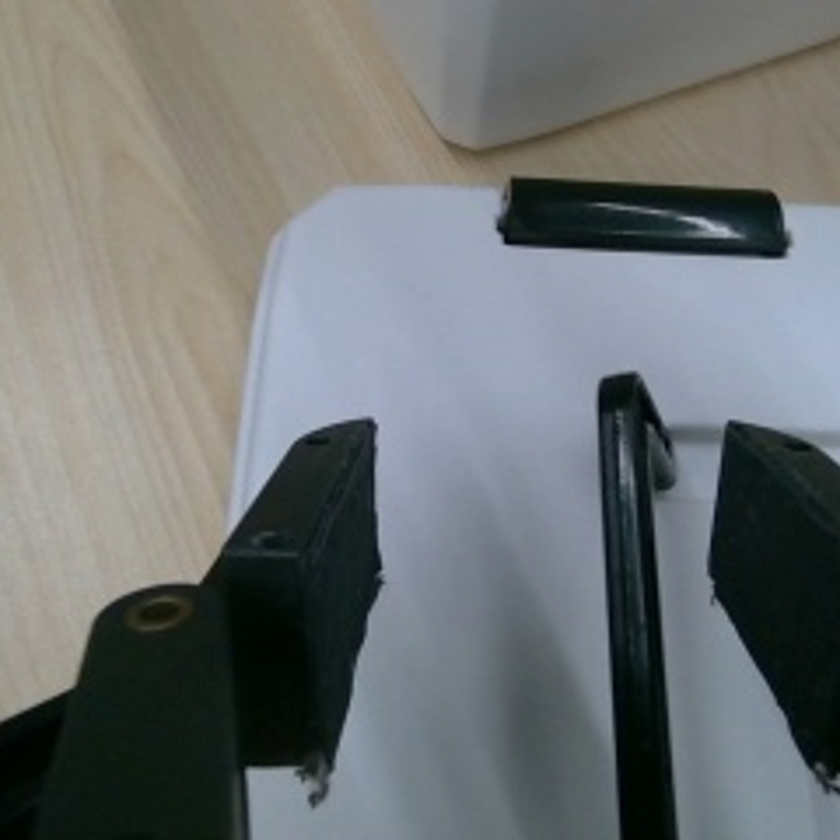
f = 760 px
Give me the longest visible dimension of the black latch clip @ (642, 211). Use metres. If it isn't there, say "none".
0.069
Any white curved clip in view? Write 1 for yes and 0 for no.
0
